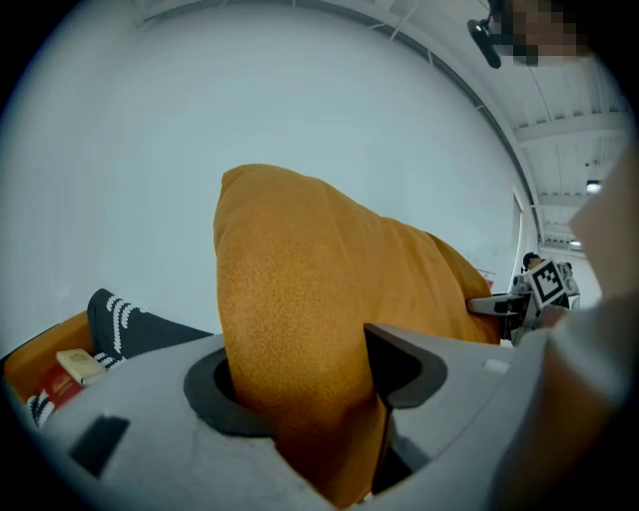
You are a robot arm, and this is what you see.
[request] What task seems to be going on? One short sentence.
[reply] Two grippers are holding up a large orange-brown cushion or piece of fabric.
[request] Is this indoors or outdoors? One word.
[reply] Indoors
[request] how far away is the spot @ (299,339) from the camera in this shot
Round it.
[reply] It's about 7cm away.
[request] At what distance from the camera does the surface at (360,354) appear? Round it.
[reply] 8cm, roughly.
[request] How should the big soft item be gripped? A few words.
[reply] Firmly, by a bunched edge
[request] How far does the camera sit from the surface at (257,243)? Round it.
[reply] About 8cm from the camera.
